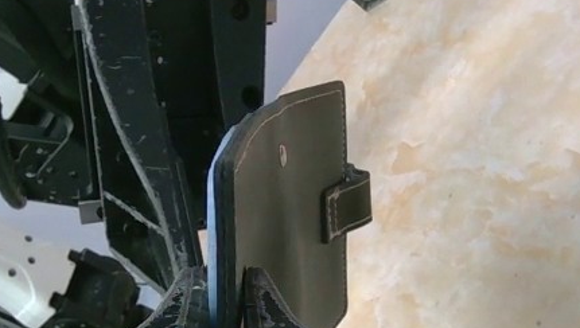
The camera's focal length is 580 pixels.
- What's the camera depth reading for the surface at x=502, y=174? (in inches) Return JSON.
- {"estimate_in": 14.4}
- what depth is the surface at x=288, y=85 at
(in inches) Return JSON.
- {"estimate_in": 29.1}
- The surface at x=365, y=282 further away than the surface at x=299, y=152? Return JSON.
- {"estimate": true}
